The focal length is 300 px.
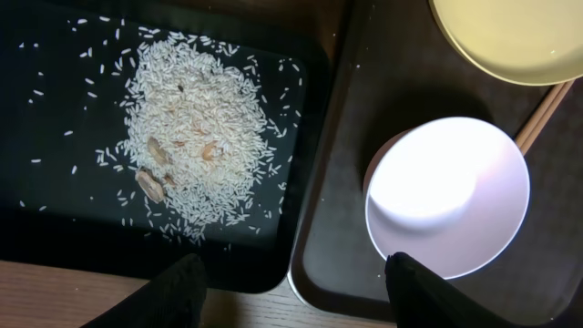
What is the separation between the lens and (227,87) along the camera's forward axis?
0.221m

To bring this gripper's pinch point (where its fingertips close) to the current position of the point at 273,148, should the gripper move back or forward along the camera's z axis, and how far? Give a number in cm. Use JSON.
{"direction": "forward", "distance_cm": 14.2}

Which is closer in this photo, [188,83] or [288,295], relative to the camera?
[188,83]

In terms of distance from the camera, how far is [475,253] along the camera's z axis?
223 millimetres

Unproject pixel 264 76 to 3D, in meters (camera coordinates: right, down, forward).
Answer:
(-0.022, -0.067, 0.225)

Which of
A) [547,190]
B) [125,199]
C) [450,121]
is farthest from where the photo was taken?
[547,190]

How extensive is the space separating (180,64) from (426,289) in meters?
0.214

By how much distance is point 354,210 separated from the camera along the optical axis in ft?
0.829

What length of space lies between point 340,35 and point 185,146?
0.145m

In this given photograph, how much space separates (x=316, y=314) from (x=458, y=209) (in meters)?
0.160

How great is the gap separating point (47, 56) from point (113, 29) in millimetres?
51

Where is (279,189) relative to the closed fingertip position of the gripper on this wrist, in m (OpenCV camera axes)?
(-0.011, -0.014, 0.149)

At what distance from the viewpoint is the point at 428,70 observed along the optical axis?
0.233 metres

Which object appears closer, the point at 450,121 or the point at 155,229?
the point at 450,121

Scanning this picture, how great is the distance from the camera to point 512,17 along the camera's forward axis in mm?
226

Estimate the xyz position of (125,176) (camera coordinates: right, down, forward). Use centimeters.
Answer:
(-13.3, 0.9, 23.2)

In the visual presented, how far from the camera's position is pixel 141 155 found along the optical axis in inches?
8.99

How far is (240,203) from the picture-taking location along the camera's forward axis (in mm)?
244

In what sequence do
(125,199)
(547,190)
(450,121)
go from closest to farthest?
(450,121)
(125,199)
(547,190)

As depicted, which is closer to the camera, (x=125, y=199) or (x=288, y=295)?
(x=125, y=199)

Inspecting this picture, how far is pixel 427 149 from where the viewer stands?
241mm

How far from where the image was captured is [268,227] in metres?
0.251

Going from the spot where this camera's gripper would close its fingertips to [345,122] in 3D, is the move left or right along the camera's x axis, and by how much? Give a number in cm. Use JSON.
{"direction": "right", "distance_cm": 4.2}

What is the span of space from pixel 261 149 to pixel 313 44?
0.293ft

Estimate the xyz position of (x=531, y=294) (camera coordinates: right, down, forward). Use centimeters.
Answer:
(23.1, 12.6, 28.4)

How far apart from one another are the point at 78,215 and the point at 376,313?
27.1cm

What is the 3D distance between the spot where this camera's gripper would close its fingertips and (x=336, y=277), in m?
0.188
